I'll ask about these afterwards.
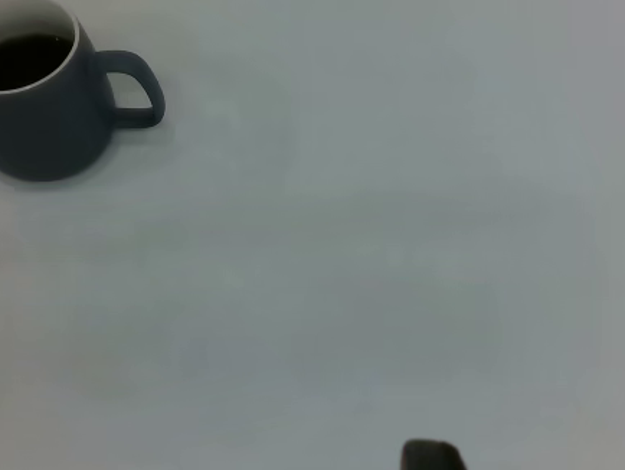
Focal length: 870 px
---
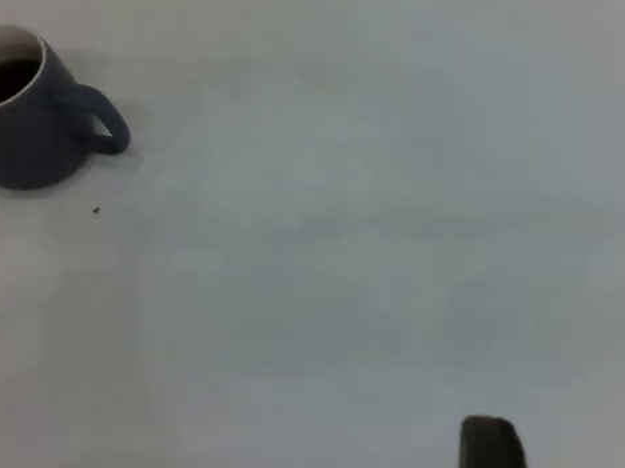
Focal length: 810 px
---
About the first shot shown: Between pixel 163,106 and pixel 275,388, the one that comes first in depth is pixel 275,388.
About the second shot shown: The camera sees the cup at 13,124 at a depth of 54.8 cm.
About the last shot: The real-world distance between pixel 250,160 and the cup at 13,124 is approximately 16.0 cm.
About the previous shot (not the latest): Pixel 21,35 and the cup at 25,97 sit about 8.5 cm from each other.
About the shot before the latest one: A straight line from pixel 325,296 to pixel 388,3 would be 24.7 cm long.
